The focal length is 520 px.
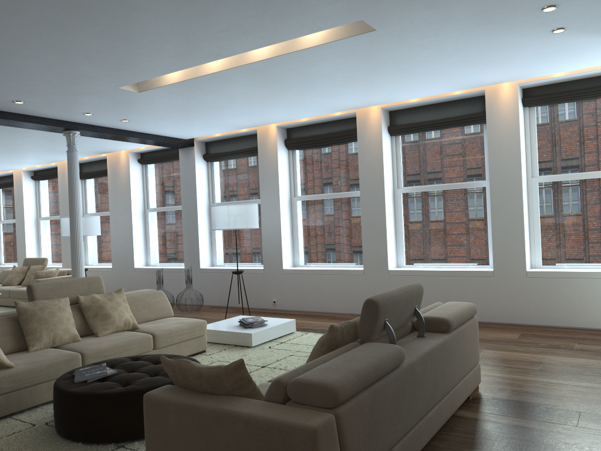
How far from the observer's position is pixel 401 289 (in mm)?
3329

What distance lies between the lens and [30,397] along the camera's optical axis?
13.4 feet

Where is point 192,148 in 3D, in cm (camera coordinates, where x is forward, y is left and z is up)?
(947, 196, 140)

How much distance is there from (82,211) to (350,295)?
7.07 meters

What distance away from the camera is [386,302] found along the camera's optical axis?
3067mm

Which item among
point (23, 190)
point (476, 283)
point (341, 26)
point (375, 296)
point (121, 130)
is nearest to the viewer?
point (375, 296)

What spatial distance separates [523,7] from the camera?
408cm

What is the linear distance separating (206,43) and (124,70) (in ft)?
3.74

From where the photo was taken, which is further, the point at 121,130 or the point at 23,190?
the point at 23,190

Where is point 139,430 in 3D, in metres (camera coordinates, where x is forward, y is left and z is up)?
(3.39, 1.05, -1.34)

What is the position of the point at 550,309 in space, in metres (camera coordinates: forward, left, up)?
(6.33, -3.04, -1.02)

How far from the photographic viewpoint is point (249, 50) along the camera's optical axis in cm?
477

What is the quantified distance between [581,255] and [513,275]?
85 centimetres

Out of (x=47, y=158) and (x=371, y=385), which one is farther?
(x=47, y=158)

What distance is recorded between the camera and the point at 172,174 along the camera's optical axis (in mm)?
10288

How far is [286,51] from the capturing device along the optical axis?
491 cm

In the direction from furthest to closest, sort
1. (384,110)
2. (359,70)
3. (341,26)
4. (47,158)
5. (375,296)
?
(47,158)
(384,110)
(359,70)
(341,26)
(375,296)

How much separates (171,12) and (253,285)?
5586 mm

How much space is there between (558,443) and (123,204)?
9.19 metres

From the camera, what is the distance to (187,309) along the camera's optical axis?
903 centimetres

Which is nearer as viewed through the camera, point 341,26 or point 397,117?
point 341,26

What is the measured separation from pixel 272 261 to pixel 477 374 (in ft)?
16.1

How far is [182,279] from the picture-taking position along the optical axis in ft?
31.8
